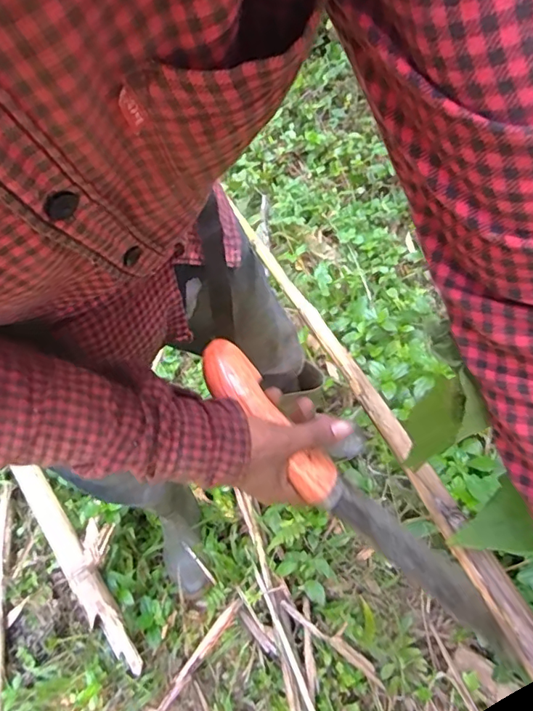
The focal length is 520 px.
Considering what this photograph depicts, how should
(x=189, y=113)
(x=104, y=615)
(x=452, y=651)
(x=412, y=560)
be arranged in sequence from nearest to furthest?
(x=189, y=113), (x=412, y=560), (x=104, y=615), (x=452, y=651)

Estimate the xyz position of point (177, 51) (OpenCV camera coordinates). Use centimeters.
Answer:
(-2.7, -9.1, 15.5)

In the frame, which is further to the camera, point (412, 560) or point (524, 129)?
point (412, 560)

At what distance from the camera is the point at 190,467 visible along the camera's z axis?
353 mm

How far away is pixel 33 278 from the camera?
0.227 m

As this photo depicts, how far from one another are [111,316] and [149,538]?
2.445ft

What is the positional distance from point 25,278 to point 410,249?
4.048 ft

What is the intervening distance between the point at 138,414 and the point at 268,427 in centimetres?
9.4

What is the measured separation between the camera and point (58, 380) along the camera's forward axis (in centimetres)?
32.9

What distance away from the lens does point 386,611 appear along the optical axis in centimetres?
98.0

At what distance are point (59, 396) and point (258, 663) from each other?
78.9cm

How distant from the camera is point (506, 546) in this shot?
287 millimetres

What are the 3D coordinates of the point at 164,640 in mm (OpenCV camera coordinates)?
(-177, 492, 892)

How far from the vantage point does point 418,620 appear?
962mm

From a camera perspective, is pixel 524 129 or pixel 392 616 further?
pixel 392 616

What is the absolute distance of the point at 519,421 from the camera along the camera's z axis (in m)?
0.209

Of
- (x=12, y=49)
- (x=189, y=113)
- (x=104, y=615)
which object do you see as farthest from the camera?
(x=104, y=615)

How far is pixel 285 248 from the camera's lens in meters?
1.375

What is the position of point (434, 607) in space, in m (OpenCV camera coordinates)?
(0.318, 0.476, 0.975)

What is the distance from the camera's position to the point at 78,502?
3.482 feet

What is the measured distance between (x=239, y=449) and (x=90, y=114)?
249 mm

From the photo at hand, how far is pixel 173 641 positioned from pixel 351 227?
1018 millimetres

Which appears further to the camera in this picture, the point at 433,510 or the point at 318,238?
the point at 318,238
